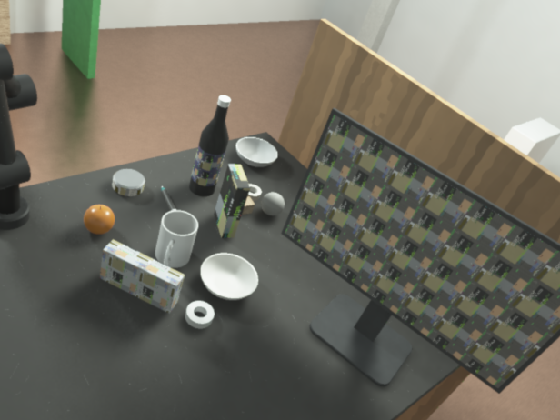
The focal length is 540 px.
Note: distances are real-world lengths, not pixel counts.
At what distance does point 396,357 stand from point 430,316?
0.583ft

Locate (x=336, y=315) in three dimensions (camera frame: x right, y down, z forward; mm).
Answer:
(138, 256, 1319)

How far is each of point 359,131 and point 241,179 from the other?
1.228 feet

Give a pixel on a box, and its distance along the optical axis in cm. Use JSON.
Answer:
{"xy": [231, 201], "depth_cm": 134.4}

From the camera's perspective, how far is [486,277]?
3.422 ft

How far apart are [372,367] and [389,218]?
360 millimetres

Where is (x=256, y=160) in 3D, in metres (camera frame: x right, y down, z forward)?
(-0.076, -0.160, 1.725)

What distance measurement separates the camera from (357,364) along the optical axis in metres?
1.227

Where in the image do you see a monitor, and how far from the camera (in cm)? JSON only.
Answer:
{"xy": [430, 263], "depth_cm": 110.0}

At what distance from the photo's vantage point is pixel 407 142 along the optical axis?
1.584 metres

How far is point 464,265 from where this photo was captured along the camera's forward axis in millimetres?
1059

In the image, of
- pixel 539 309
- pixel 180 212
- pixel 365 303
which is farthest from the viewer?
pixel 365 303

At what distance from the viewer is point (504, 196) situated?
1417mm

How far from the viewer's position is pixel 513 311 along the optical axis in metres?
1.040

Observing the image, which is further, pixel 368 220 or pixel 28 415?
pixel 368 220

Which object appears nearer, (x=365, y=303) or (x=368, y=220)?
(x=368, y=220)

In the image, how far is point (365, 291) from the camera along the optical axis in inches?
48.25

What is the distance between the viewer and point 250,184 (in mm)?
1628

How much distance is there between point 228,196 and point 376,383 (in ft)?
1.854

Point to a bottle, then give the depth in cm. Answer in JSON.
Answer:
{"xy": [211, 152], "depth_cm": 142.0}
